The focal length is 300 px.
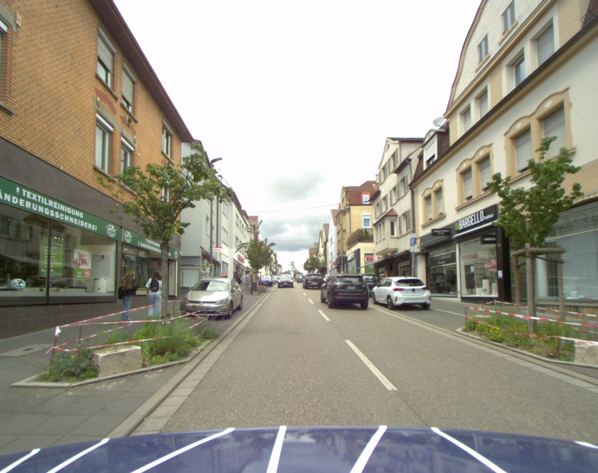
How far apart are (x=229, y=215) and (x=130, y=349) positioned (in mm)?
30183

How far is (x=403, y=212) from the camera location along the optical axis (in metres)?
24.0

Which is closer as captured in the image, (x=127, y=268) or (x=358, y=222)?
(x=127, y=268)

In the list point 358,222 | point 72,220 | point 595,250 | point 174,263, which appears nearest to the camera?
point 72,220

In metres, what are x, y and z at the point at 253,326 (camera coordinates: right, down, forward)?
(-1.53, 3.01, 9.52)

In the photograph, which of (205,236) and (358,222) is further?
(358,222)

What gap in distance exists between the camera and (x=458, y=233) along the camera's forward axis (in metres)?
16.3

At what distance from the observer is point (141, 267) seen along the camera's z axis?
15675mm

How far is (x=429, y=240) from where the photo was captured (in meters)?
19.6

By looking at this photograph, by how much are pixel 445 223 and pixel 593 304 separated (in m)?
9.08

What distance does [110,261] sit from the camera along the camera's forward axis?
1133 cm

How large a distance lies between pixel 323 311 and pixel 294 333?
4.77 m

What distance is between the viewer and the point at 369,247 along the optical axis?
37804mm

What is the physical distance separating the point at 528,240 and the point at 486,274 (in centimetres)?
1027

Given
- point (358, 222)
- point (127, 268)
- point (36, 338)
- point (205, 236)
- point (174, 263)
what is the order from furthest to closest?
point (358, 222), point (205, 236), point (174, 263), point (127, 268), point (36, 338)

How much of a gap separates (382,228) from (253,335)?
66.8 feet

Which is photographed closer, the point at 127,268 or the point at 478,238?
the point at 127,268

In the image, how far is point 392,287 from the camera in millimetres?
13079

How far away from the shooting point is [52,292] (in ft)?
29.2

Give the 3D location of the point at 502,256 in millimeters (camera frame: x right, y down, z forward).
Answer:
(8712, 916, 13235)

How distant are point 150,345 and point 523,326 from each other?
8.09 m

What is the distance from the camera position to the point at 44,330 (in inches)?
281

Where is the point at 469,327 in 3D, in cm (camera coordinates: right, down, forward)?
(457, 246, 792)
